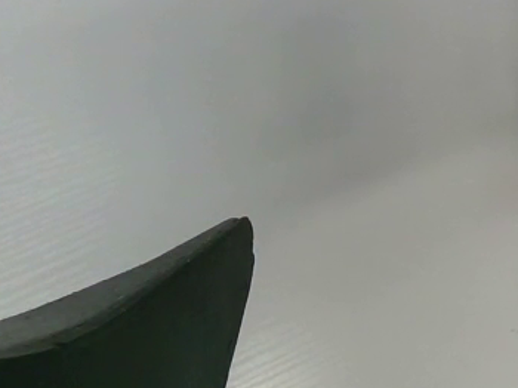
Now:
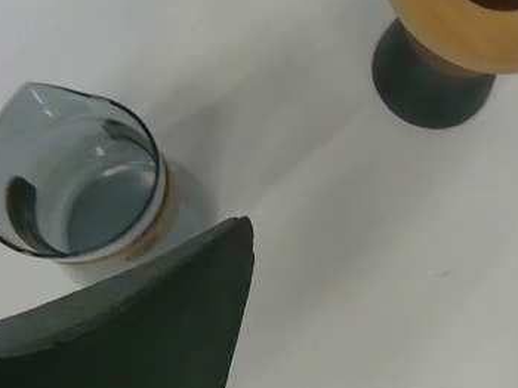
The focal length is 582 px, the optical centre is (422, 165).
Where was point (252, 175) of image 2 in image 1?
[385, 161]
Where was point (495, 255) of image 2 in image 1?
out of view
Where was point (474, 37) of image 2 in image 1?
out of view
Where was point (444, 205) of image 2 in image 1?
out of view
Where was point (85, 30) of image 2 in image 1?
out of view
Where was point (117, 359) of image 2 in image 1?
on the gripper
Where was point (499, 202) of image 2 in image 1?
out of view
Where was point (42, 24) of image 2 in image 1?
out of view
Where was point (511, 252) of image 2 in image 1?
out of view
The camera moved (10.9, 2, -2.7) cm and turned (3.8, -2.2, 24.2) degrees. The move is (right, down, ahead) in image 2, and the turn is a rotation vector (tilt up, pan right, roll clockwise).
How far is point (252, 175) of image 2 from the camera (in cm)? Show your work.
Same point in image 1: (385, 161)
Lens distortion: small
Corrected for the turn = (385, 161) rotated by (-3.8, 2.2, -24.2) degrees = (416, 209)
Parallax in x = 416 − 252 = 164 px
Pixels from centre = 416 − 422 = -6 px
Depth = (focal length × move right − pixels from centre × move ahead) ÷ parallax = (582 × 10.9 − (-6) × (-2.7)) ÷ 164 = (6343.8 − 16.2) ÷ 164 = 6327.6 ÷ 164 = 38.6 cm
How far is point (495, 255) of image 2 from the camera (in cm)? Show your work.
Same point in image 1: out of view, so can't triangulate
Depth by eye ≈ 40.3 cm
